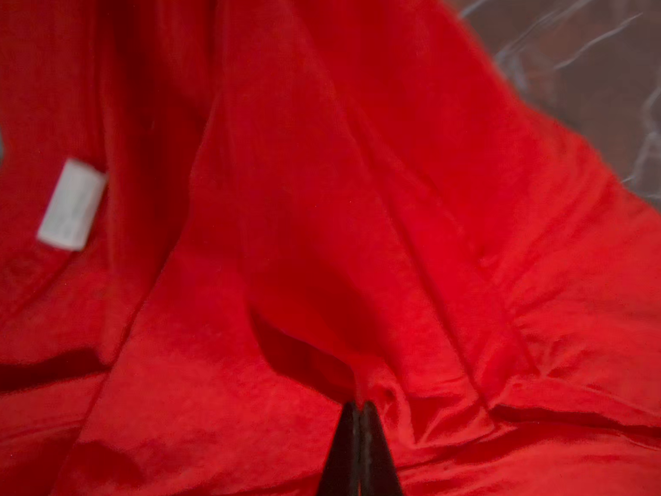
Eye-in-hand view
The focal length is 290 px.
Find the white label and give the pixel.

(x=72, y=205)

